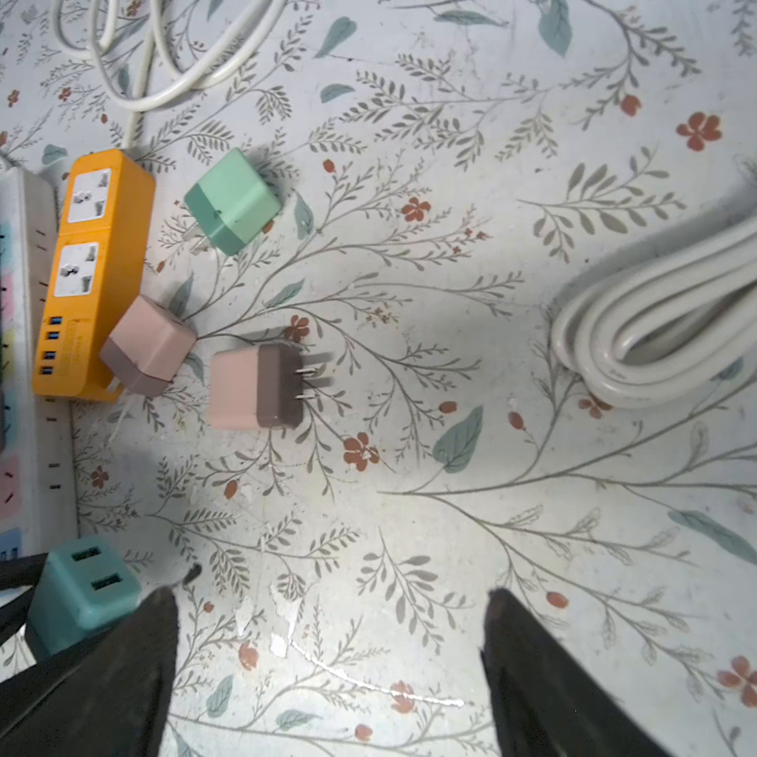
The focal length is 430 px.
### whats the distance gripper tips -> the mint green plug
Measure in centimeters. Format: JSON
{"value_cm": 22.1}

### How much should the hand move up or down, in its own frame, to line up with the white power strip, in centimeters? Format: JSON Count up as positive.
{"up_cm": 4.1}

### Determine the left-right offset of the white power strip from the fingertips. Measure in centimeters. Format: JSON Use signs: + is left.
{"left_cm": 23.2}

### remaining end effector advance to the white power strip, in centimeters? Format: JSON
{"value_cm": 28.3}

